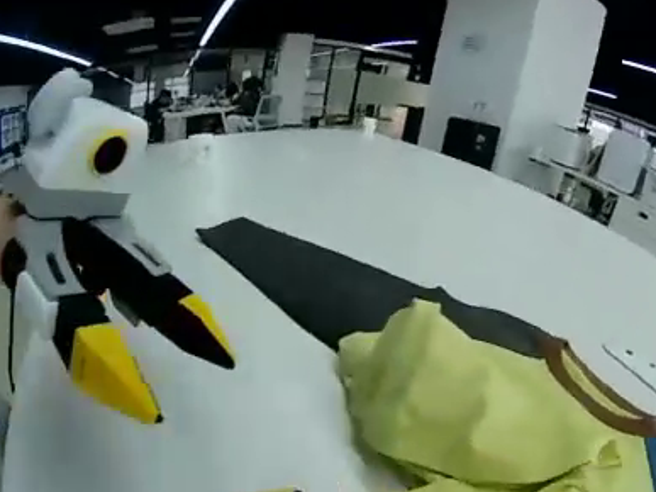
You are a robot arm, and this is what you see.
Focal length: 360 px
Can you tell me whether point <602, 409> or point <509, 399> is closer to the camera? point <509, 399>
Looking at this photo, what's the depth of point <380, 419>? Give it in inches. Leave out the unit. 7.2
closer to camera: point <375, 163> or point <183, 296>? point <183, 296>
Looking at this photo, what's the depth of point <141, 445>? Give it in inches. Leave out the unit. 7.2
Determine whether point <178, 250> is located at a distance greater than 30 inches from the camera. Yes or no? No.
